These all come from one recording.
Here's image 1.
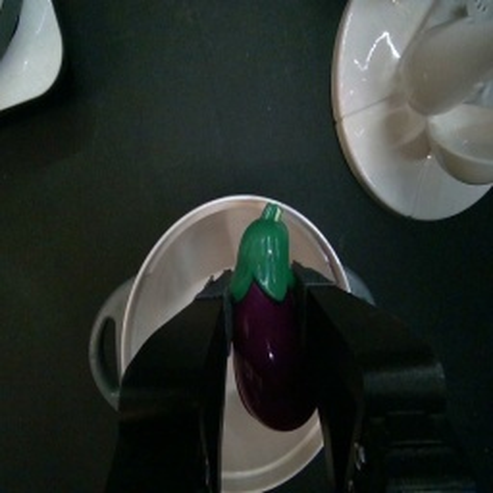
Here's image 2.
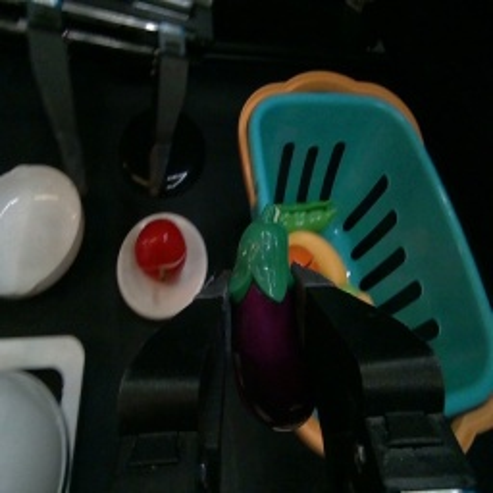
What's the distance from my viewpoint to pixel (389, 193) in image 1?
~25.1 cm
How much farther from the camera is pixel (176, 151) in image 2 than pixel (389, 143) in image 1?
16.4 cm
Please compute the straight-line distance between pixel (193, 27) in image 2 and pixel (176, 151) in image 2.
~18.5 cm
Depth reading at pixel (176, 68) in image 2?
~22.6 cm
